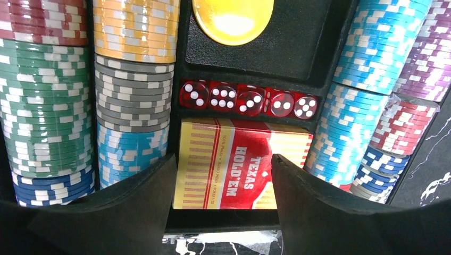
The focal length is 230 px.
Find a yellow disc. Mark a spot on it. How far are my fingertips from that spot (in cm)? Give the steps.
Where the fingertips would meet: at (213, 157), depth ≈ 14.9 cm
Yellow disc: at (232, 19), depth ≈ 13.8 cm
Ahead = object depth - fingertip depth = 13.8 - 14.9 = -1.1 cm
Right of the fingertips ≈ 1.2 cm
Down from the fingertips ≈ -8.4 cm
Distance = sqrt(ahead^2 + right^2 + down^2) = sqrt((-1.1)^2 + 1.2^2 + (-8.4)^2) = 8.6 cm
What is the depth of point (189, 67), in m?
0.138
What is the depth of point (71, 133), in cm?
11.7
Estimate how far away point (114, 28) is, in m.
0.100
